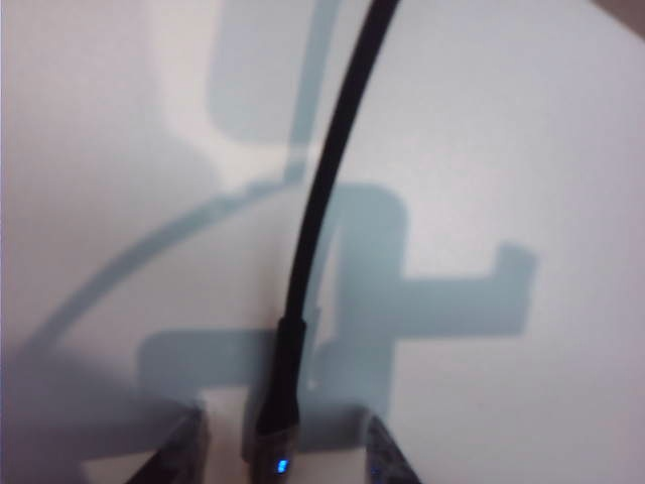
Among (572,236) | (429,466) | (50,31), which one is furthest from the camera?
(429,466)

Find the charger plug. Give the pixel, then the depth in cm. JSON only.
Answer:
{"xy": [279, 417], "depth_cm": 9.3}

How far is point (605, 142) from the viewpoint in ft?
0.28

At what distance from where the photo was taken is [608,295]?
0.10 metres

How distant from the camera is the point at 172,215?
84 millimetres

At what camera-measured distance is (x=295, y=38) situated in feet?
0.25

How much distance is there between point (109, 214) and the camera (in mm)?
84

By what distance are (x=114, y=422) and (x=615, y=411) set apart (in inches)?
4.67

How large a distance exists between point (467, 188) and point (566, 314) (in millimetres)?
39

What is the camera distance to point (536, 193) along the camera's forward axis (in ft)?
0.29

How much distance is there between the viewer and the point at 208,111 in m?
0.08

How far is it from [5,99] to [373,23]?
61 mm

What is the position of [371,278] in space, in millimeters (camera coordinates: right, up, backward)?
(9, -8, -93)

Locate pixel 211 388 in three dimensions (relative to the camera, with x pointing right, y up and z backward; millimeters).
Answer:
(-25, -32, -100)

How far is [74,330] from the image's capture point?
9.2 cm

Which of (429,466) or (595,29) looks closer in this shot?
(595,29)

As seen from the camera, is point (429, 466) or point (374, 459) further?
point (429, 466)

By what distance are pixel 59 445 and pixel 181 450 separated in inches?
1.60
